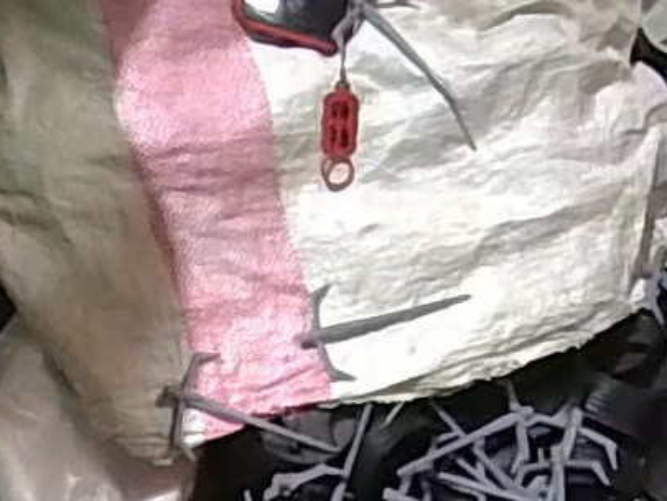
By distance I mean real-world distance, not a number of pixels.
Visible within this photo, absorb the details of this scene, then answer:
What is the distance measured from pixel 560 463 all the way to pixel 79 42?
1.337 ft

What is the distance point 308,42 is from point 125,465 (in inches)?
11.59

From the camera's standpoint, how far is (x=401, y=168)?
61.1cm

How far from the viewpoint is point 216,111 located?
22.86 inches

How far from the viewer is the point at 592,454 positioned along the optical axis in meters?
0.627

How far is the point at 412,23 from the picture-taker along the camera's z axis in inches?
24.56

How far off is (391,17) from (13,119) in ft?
0.819

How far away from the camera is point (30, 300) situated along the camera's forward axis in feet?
1.811

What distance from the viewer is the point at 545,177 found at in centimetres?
60.8

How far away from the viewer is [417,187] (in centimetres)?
61.3

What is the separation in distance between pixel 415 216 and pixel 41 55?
255 millimetres

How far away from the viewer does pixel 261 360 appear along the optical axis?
0.584 metres

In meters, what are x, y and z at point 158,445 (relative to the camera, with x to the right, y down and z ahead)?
(-0.101, 0.113, 0.541)

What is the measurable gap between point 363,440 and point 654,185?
0.878 ft

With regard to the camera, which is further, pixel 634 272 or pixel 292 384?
pixel 634 272

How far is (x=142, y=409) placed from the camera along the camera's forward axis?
1.781ft

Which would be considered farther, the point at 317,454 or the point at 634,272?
the point at 634,272

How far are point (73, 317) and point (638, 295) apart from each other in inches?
14.68

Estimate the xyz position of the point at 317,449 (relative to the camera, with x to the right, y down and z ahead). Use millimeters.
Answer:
(-10, 123, 583)

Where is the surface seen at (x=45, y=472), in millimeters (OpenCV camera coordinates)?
(-166, 128, 540)
